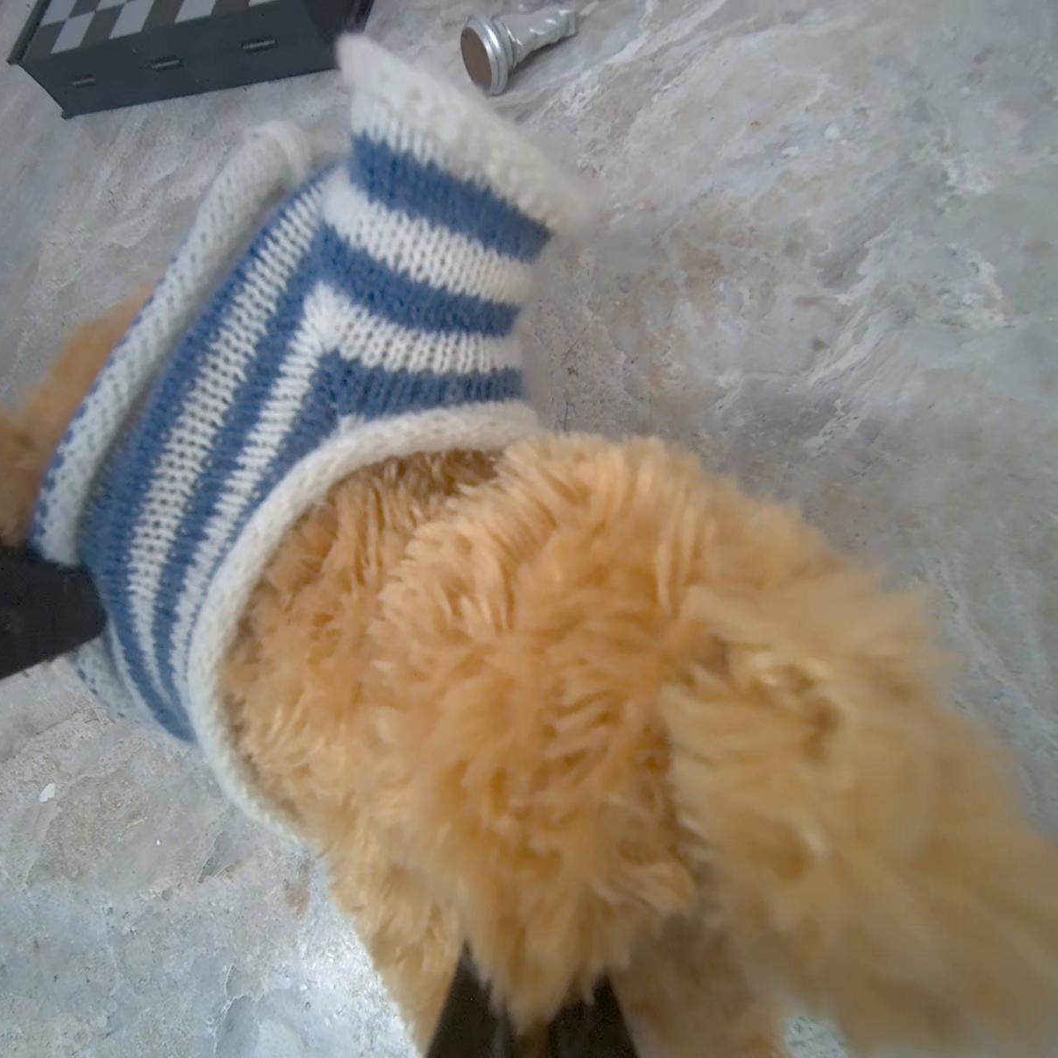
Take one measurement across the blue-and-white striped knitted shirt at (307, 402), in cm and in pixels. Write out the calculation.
Real size ≈ 14.0 cm
Opposite edges: (102, 694), (504, 123)
Size in the image = sqrt((504 - 102)^2 + (694 - 123)^2) = 698 px
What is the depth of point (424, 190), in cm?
9.5
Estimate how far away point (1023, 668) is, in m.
0.167
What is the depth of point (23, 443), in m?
0.121
